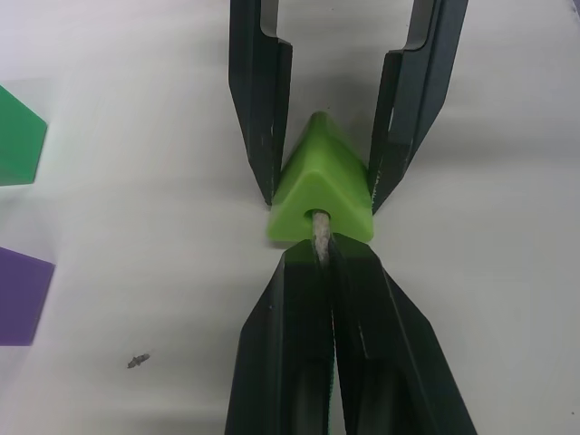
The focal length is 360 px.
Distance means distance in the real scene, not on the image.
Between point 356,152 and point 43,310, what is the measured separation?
120mm

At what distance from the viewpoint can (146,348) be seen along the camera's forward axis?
0.112 metres

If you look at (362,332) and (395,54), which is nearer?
(362,332)

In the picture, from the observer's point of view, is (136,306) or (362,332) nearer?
(362,332)

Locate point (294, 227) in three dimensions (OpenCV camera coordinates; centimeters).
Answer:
(0.1, 0.3, 10.8)

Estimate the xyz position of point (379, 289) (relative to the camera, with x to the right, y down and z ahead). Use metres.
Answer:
(0.017, 0.014, 0.068)

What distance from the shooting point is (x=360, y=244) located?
0.086 metres

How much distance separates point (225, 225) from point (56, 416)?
78 millimetres

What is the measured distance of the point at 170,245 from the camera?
123mm

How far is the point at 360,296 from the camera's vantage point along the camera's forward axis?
0.066m

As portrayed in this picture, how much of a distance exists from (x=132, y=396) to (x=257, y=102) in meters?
0.095

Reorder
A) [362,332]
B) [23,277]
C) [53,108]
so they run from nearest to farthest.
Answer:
[362,332]
[23,277]
[53,108]

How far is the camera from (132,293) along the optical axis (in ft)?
0.393

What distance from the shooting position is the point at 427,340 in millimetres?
62

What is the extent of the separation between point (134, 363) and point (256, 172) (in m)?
0.070

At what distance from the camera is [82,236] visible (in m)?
0.131

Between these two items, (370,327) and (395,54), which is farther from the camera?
(395,54)

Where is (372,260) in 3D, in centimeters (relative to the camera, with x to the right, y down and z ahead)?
(1.8, 0.9, 7.6)

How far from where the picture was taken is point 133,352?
0.113 metres

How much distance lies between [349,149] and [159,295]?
0.257 feet

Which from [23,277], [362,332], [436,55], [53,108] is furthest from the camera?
[53,108]

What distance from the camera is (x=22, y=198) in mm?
143

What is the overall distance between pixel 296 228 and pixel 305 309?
4.5cm
